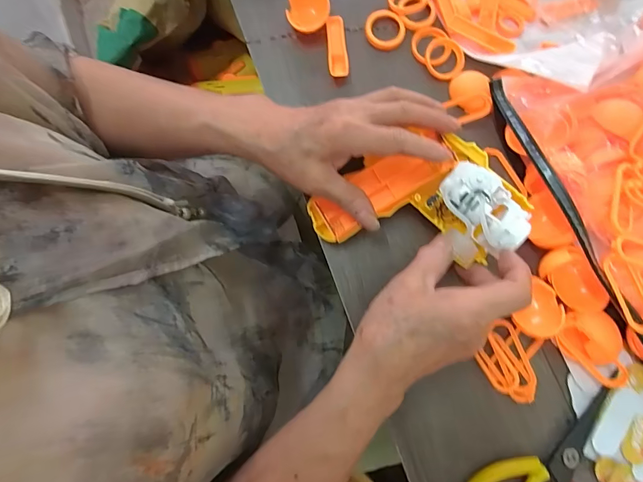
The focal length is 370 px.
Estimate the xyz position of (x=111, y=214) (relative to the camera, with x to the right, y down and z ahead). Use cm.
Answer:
(-11.3, -1.5, 21.3)

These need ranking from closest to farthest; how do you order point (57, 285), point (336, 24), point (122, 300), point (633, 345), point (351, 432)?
point (57, 285)
point (122, 300)
point (351, 432)
point (633, 345)
point (336, 24)

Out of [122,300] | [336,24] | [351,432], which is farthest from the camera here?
[336,24]

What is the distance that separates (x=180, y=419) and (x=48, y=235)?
112 millimetres

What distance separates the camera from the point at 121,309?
0.203m

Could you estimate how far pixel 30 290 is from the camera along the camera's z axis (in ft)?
0.591

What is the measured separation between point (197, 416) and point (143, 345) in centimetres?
5.1

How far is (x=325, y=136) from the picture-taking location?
9.64 inches

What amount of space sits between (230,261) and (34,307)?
144 mm

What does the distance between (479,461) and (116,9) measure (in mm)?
678

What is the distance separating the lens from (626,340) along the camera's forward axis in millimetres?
270

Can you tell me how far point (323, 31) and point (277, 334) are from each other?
0.277 m

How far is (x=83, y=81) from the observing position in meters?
0.295

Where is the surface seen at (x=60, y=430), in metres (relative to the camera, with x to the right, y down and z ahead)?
(-0.106, 0.077, 0.170)

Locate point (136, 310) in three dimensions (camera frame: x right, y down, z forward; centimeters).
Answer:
(-9.7, 3.6, 21.1)

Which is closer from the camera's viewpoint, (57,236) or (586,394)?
(57,236)

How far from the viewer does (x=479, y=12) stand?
314 mm

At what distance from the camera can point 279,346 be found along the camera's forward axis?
35.7 cm

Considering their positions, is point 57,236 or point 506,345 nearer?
point 57,236

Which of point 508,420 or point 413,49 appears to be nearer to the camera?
point 508,420

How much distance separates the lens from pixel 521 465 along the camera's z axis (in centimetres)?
26.9

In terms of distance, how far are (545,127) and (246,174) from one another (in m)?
0.326

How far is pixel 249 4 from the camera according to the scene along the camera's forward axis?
329mm
